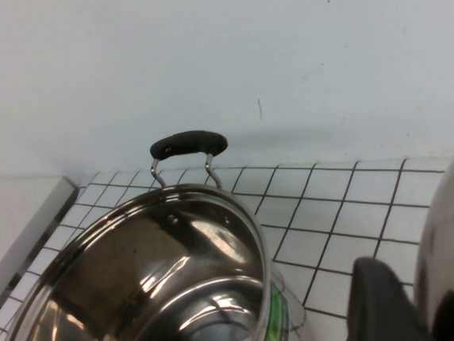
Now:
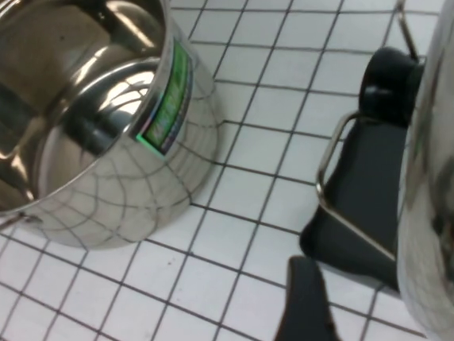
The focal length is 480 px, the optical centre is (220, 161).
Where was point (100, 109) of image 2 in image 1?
[181, 329]
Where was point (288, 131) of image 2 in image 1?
out of view
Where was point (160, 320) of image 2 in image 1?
out of view
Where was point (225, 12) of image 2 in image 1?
[312, 228]
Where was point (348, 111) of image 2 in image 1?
out of view
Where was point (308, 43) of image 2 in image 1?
[408, 271]
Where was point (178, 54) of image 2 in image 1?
[275, 297]
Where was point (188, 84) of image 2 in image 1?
[284, 328]
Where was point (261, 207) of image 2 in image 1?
out of view
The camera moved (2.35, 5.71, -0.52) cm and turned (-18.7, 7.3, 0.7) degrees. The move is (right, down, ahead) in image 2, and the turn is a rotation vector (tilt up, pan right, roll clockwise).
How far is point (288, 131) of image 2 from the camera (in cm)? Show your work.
Match in image 1: out of view, so can't triangulate
Depth by eye ≈ 39.7 cm
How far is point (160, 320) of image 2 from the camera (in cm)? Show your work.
Match in image 1: out of view, so can't triangulate
Depth by eye ≈ 37.4 cm
